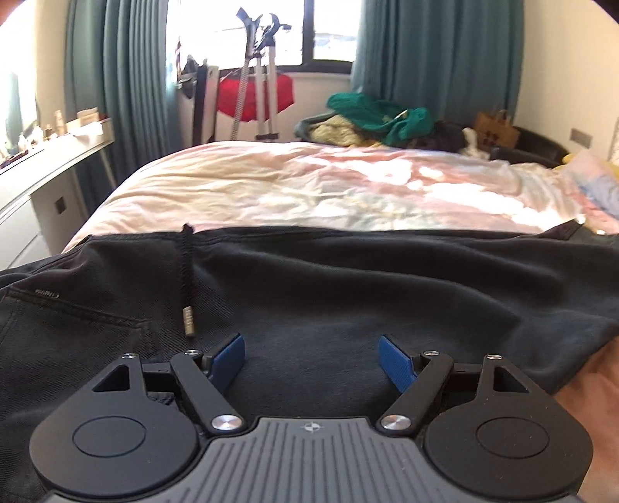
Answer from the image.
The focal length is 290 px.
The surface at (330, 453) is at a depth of 5.1cm.
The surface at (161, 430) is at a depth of 5.3cm.
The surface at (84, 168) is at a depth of 137.4cm.
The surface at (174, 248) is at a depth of 22.9cm.
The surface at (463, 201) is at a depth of 49.6cm.
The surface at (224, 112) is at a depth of 116.5cm.
